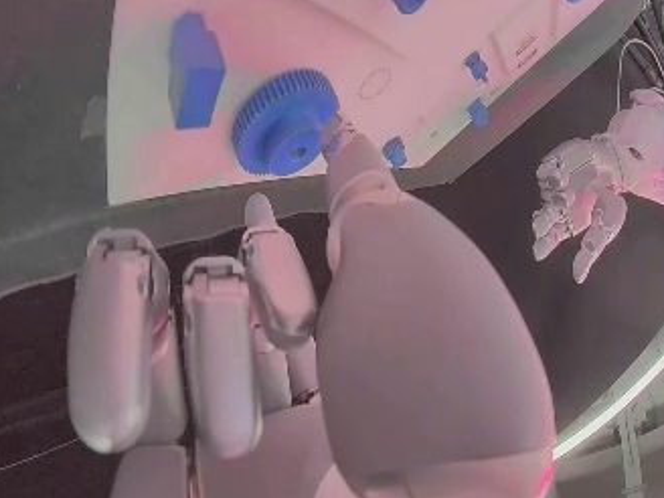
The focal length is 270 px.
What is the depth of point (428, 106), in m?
0.233
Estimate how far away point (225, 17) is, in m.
0.078
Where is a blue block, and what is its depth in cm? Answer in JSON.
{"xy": [193, 69], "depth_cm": 6.3}
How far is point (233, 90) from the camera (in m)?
0.109
